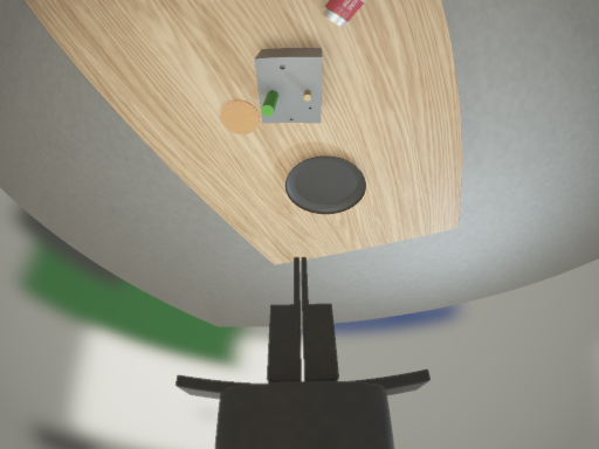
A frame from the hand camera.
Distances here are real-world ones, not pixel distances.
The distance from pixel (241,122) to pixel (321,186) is 30.2 centimeters.
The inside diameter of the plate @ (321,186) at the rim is 23.6 centimeters.
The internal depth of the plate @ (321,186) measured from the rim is 1.8 centimeters.
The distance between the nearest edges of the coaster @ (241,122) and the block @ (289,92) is 2.7 centimeters.
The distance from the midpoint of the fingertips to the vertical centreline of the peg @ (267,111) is 11.3 centimeters.
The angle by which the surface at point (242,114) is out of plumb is 90 deg.
